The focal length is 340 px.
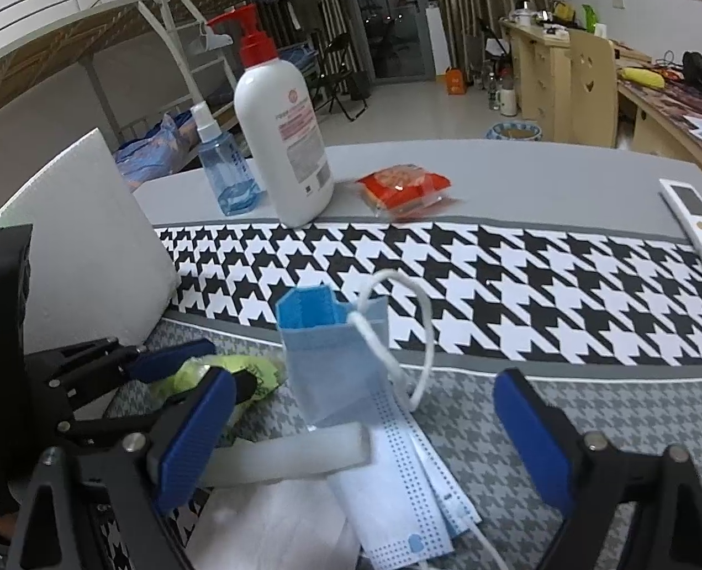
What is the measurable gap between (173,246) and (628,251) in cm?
43.7

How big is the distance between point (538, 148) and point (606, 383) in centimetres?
28.0

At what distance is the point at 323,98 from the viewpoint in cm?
304.8

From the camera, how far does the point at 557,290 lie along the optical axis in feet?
0.622

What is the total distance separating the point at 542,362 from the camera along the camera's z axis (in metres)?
0.162

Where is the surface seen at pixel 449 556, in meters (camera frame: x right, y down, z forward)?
(0.041, 0.119, 0.108)

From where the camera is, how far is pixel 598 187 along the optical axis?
24.9 centimetres

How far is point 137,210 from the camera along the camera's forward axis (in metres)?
0.209

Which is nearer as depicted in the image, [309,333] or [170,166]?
[309,333]

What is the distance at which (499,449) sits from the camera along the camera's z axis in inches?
5.43

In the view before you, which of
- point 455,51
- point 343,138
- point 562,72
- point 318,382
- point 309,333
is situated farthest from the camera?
point 455,51

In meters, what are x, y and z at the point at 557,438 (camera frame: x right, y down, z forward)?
(0.052, 0.040, 0.069)

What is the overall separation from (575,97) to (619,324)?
3.520ft

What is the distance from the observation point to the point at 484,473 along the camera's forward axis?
132 mm

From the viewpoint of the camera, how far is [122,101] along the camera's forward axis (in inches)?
76.80

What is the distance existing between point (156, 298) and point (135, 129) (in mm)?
2629

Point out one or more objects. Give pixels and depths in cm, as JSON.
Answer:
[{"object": "white foam strip", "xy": [296, 455], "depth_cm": 14.5}, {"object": "blue face mask", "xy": [390, 480], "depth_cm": 13.1}]

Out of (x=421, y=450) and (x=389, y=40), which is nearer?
(x=421, y=450)
